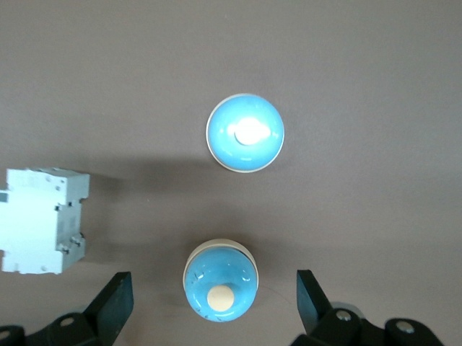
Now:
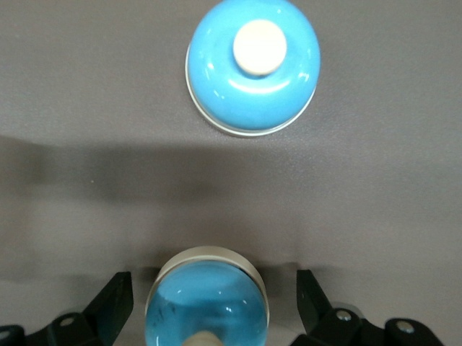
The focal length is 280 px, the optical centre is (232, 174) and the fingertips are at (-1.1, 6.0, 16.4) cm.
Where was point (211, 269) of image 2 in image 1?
[223, 252]
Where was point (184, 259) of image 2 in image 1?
[206, 246]
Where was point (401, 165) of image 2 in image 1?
[338, 186]
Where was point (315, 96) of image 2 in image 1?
[283, 146]
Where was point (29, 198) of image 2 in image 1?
[111, 210]
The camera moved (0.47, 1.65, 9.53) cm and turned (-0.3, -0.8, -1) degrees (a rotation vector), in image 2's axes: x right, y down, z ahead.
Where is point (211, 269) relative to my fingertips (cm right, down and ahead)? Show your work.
Match in image 1: (223, 252)
Lens distortion: small
Corrected for the turn = (223, 252) rotated by (0.3, 0.8, 1) degrees = (226, 250)
Disparity in y = 250 - 269 = -19 px
Pixels from centre = 250 - 174 = 76 px
Depth = (focal length * move down - pixels from centre * move ahead) / disparity = (280 * 1.65 - 76 * 9.53) / (-19) = (462 - 724.28) / (-19) = -262.28 / (-19) = 13.8 cm
Right of the camera = (x - centre x) * depth / focal length = (211 - 232) * 13.8 / 280 = -1.0 cm
Down from the camera = (y - centre y) * depth / focal length = (269 - 174) * 13.8 / 280 = 4.7 cm
From the fingertips = (right, down, depth) - fingertips = (-1.0, 4.7, 13.8) - (-1.1, 6.0, 16.4) = (0.1, -1.3, -2.6) cm
Between the fingers? maybe
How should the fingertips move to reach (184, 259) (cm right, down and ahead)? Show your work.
Match in image 1: (206, 246)
Lens distortion: small
Corrected for the turn = (206, 246) rotated by (0.3, 0.8, 1) degrees = (209, 244)
Disparity in x = 209 - 184 = 25 px
Pixels from centre = 209 - 232 = -23 px
Depth = (focal length * move right - pixels from centre * move ahead) / disparity = (280 * 0.47 - (-23) * 9.53) / 25 = (131.6 - (-219.19)) / 25 = 350.79 / 25 = 14.0 cm
Right of the camera = (x - centre x) * depth / focal length = (184 - 232) * 14.0 / 280 = -2.4 cm
Down from the camera = (y - centre y) * depth / focal length = (259 - 174) * 14.0 / 280 = 4.2 cm
From the fingertips = (right, down, depth) - fingertips = (-2.4, 4.2, 14.0) - (-1.1, 6.0, 16.4) = (-1.3, -1.8, -2.4) cm
Between the fingers? no
